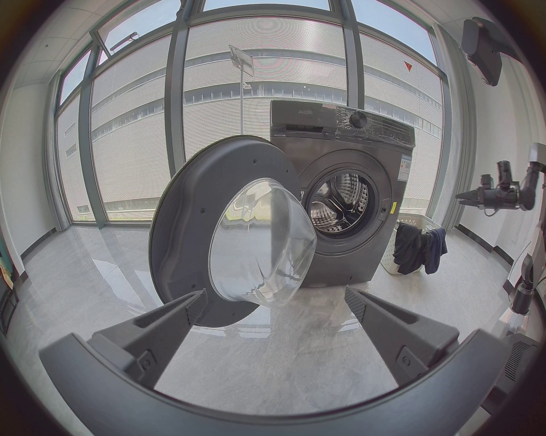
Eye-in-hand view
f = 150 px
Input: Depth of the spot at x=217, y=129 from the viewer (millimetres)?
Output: Its depth is about 1079 mm.
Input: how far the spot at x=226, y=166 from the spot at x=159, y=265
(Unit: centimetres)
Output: I'd say 17.4 cm.
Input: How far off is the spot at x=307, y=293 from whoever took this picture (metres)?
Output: The depth is 0.722 m.
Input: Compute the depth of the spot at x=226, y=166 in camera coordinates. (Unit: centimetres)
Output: It's roughly 21.1 cm from the lens.
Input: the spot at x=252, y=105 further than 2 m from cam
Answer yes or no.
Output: No
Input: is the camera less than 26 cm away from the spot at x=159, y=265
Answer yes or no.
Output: Yes
